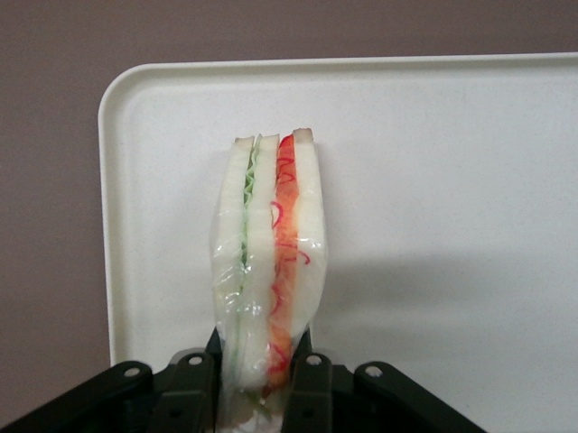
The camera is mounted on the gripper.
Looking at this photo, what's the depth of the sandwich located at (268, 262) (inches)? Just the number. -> 5.2
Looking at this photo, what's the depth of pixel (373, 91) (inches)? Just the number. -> 8.9
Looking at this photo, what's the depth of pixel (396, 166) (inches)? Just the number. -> 9.0
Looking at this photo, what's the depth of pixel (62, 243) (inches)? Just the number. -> 9.0
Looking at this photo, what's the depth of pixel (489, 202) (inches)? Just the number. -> 9.0
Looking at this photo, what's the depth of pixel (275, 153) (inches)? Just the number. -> 6.5
